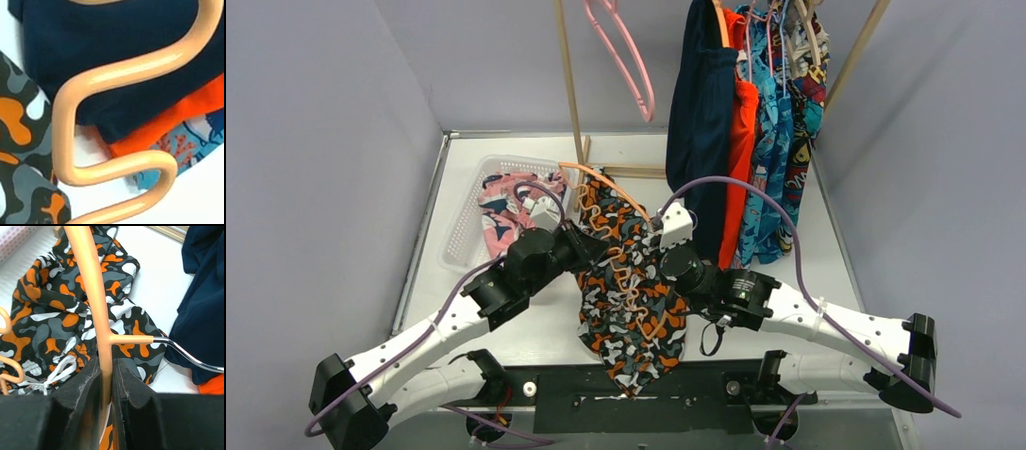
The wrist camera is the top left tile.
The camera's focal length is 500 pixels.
The spot at pixel (48, 40) or the spot at pixel (198, 208), which one's closer? The spot at pixel (48, 40).
From the camera, how far is the spot at pixel (73, 45)? 39.9cm.
Can you see whether the spot at pixel (21, 118) or the spot at pixel (0, 177) is farther from the camera? The spot at pixel (21, 118).
Say which is nearer to the lens: the spot at pixel (22, 222) or the spot at pixel (77, 36). The spot at pixel (22, 222).
Any idea how far the spot at pixel (198, 208) is from the spot at pixel (73, 45)? 30.4cm.
